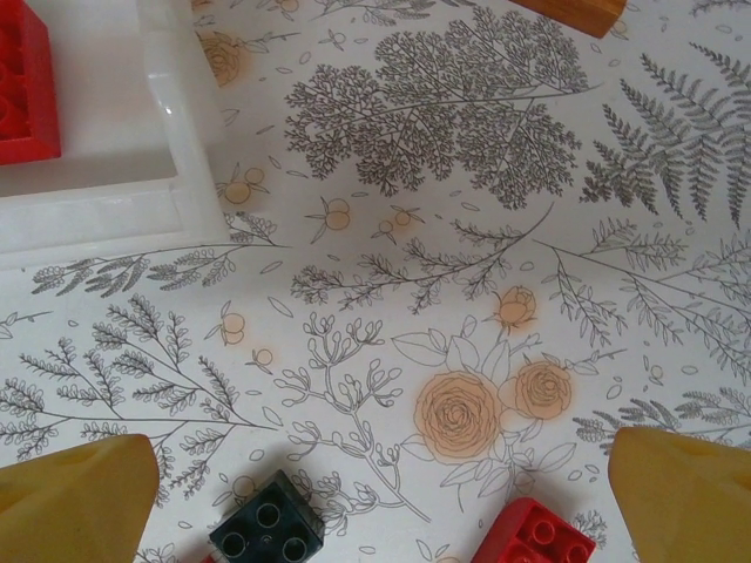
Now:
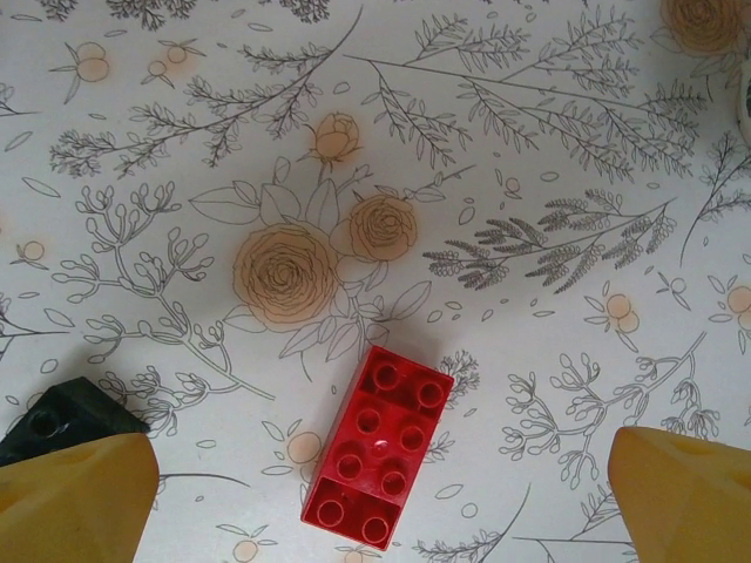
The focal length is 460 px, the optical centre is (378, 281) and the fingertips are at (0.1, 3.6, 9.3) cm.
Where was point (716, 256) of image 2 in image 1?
out of view
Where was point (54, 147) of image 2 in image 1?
[296, 276]
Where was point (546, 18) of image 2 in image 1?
[702, 233]
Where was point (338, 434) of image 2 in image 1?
out of view
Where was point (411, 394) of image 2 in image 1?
[554, 548]
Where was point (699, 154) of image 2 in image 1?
out of view
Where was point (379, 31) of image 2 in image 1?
[564, 224]
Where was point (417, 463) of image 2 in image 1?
out of view
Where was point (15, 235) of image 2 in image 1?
[253, 341]
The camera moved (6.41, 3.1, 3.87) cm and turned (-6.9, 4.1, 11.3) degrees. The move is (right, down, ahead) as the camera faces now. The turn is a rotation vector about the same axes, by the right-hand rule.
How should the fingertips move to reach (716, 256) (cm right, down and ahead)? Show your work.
Match in image 1: out of view, so can't triangulate
Estimated depth ≈ 19.7 cm
Right of the camera ≈ 14.7 cm
Down from the camera ≈ -1.1 cm
From the fingertips = (right, down, depth) - fingertips = (14.7, -1.1, 19.7) - (0.1, 3.6, 9.3) = (14.6, -4.7, 10.4) cm
Between the fingers? no
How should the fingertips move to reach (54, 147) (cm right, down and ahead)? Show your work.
Match in image 1: (296, 276)
Lens distortion: small
With the camera's turn undone = (296, 276) rotated by (6.9, -4.1, -11.3) degrees = (256, 240)
Parallax in x = 256 - 54 = 202 px
Pixels from centre = 256 - 378 = -122 px
Depth = (focal length * move right - pixels from centre * move ahead) / parallax = (460 * 6.41 - (-122) * 3.87) / 202 = (2948.6 - (-472.14)) / 202 = 3420.74 / 202 = 16.9 cm
Right of the camera ≈ -12.1 cm
Down from the camera ≈ -5.0 cm
From the fingertips = (right, down, depth) - fingertips = (-12.1, -5.0, 16.9) - (0.1, 3.6, 9.3) = (-12.2, -8.6, 7.6) cm
Between the fingers? no
